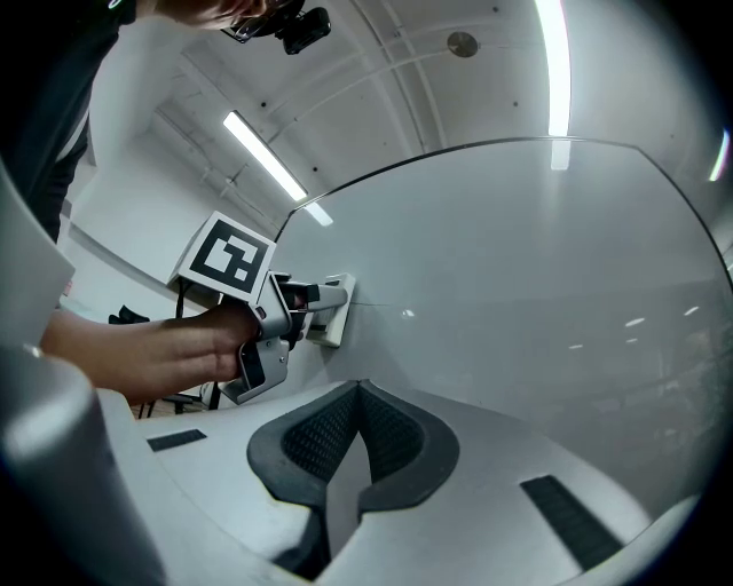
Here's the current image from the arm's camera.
Which one is closer up, pixel 260,248 or pixel 292,177?
A: pixel 260,248 B: pixel 292,177
Answer: A
Need depth of pixel 347,203 from the camera.
A: 45.3 centimetres B: 29.0 centimetres
Answer: A
Is pixel 316,141 or is pixel 513,361 the farther one from the camera?
A: pixel 316,141 B: pixel 513,361
Answer: A
Which object lies further away from the lens, pixel 483,345 or pixel 423,150?
A: pixel 483,345 B: pixel 423,150
Answer: B
From pixel 347,203, how far is pixel 513,361?
A: 49.4 centimetres B: 97.1 centimetres C: 69.3 centimetres D: 35.3 centimetres
Answer: A
